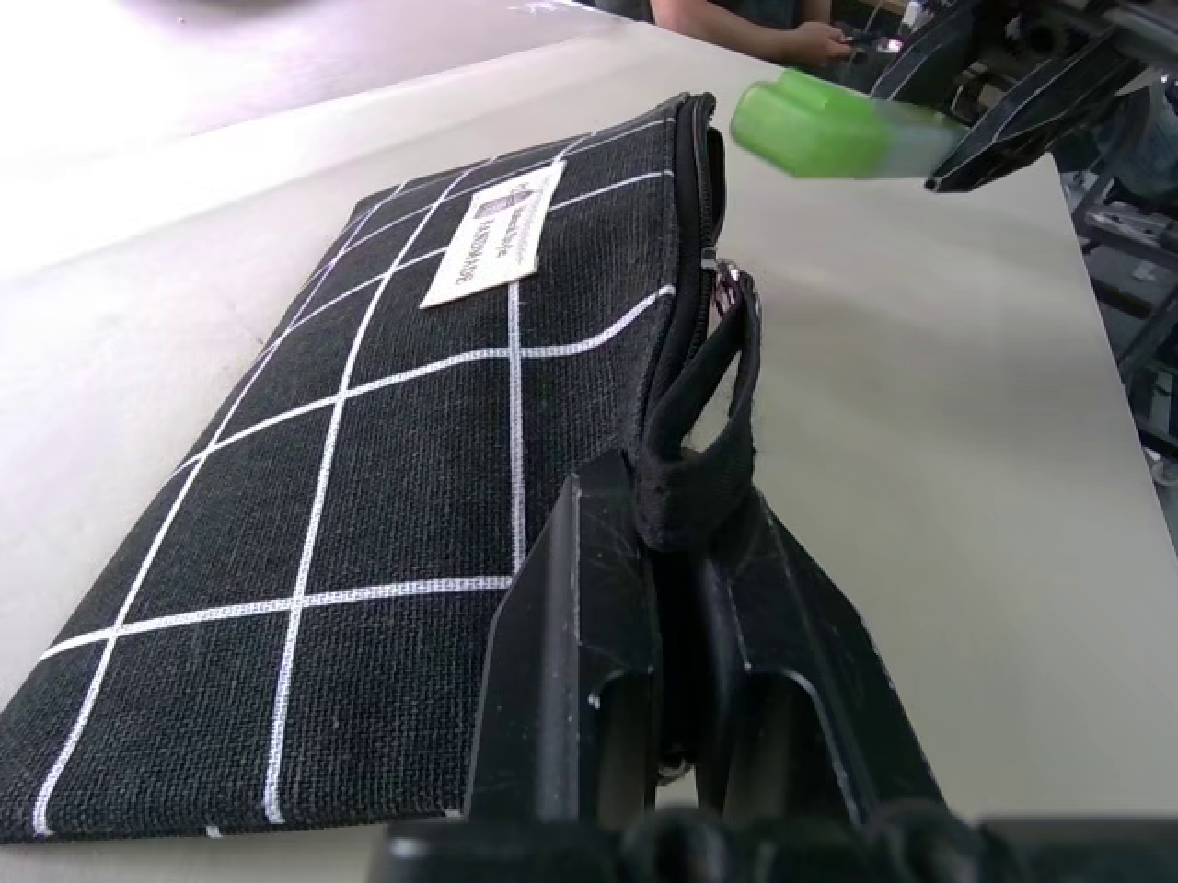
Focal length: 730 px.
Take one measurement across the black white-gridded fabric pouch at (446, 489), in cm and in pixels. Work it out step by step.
Actual size ~ 17.0 cm
Opposite edges: (205, 834), (711, 111)
Size in pixels = sqrt((711 - 205)**2 + (834 - 111)**2) = 882 px
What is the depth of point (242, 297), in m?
0.23
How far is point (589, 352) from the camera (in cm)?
12.8
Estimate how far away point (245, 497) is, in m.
0.14
